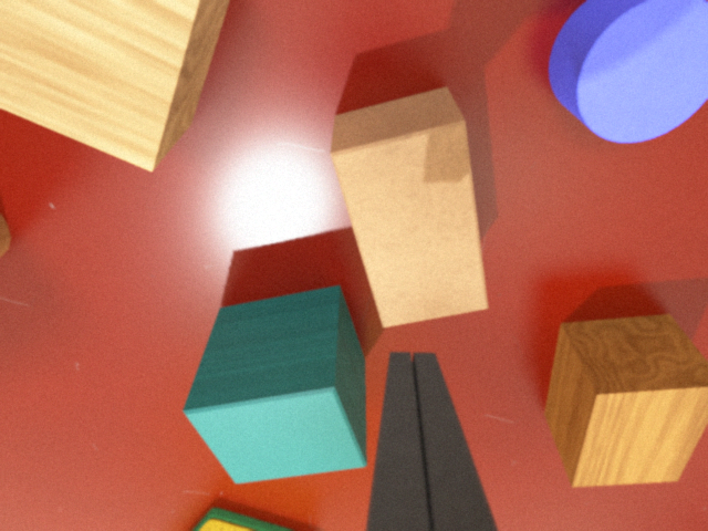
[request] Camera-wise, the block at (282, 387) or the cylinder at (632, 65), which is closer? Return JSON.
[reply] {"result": "cylinder"}
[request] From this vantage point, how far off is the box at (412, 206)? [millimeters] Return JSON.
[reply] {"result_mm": 128}
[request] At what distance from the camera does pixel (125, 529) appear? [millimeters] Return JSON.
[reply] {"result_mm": 301}
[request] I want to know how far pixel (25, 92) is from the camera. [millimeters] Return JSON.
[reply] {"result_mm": 107}
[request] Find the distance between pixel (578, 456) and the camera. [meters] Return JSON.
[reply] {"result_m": 0.189}
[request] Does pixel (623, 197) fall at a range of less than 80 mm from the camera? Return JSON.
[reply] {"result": false}
